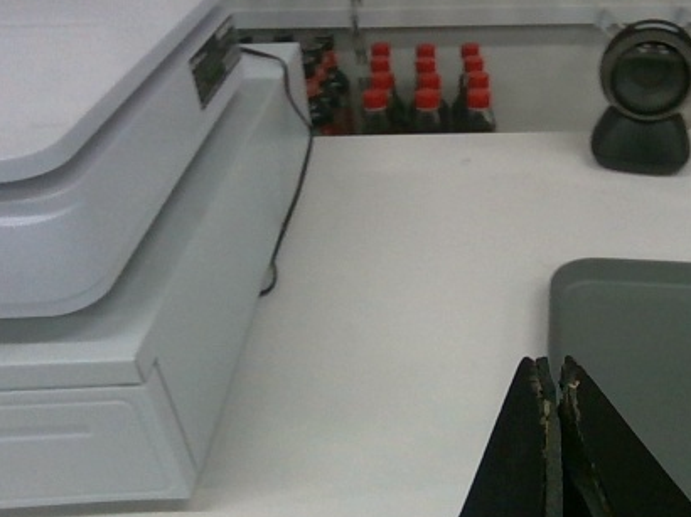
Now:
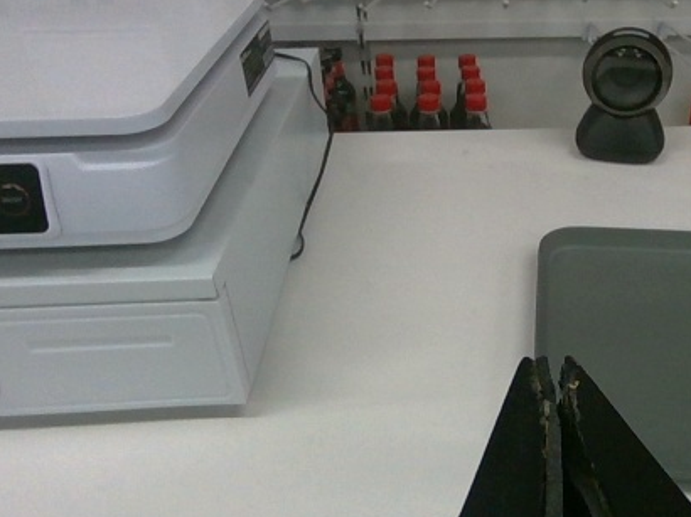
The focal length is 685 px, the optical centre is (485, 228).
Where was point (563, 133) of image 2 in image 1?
[577, 138]
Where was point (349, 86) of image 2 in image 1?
[343, 77]
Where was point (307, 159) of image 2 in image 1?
[282, 172]
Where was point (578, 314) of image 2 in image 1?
[596, 369]
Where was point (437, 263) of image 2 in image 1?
[430, 301]
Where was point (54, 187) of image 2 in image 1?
out of view
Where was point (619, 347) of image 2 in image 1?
[646, 416]
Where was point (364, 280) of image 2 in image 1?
[345, 322]
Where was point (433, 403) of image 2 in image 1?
[421, 491]
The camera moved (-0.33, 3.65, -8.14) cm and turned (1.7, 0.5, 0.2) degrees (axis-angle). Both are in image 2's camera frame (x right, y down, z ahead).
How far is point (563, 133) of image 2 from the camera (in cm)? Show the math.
Same point in image 1: (577, 138)
Lens distortion: small
Corrected for the turn = (577, 138) rotated by (-1.7, -0.5, -0.2) degrees = (570, 158)
Disparity in y = 158 - 133 = 25 px
Pixels from centre = 158 - 228 = -70 px
Depth = (focal length * move down - pixels from centre * move ahead) / disparity = (685 * 3.65 - (-70) * (-8.14)) / 25 = (2500.25 - 569.8) / 25 = 1930.45 / 25 = 77.2 cm
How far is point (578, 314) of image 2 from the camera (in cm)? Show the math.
Same point in image 1: (596, 369)
Lens distortion: small
Corrected for the turn = (596, 369) rotated by (-1.7, -0.5, -0.2) degrees = (591, 390)
Disparity in y = 390 - 314 = 76 px
Pixels from centre = 390 - 228 = 162 px
Depth = (focal length * move down - pixels from centre * move ahead) / disparity = (685 * 3.65 - 162 * (-8.14)) / 76 = (2500.25 - (-1318.68)) / 76 = 3818.93 / 76 = 50.2 cm
